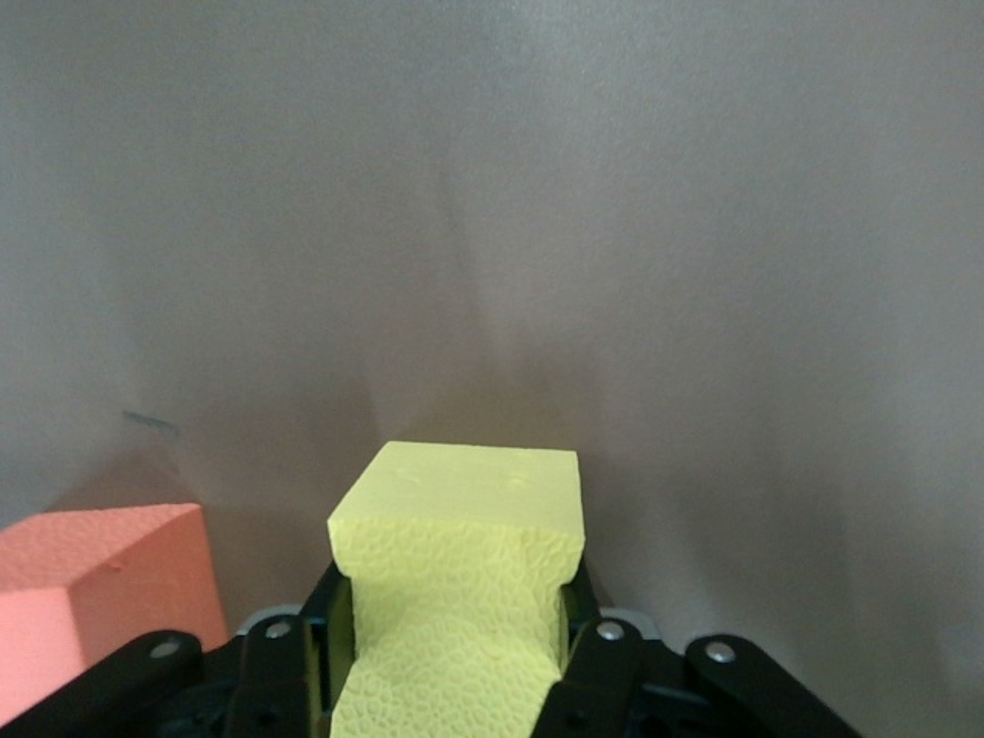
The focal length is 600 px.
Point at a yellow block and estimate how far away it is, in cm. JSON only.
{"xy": [458, 538], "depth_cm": 13.2}
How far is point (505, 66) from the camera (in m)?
0.173
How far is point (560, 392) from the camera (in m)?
0.187
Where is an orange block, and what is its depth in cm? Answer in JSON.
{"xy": [94, 580], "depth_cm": 15.3}
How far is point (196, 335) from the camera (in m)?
0.191
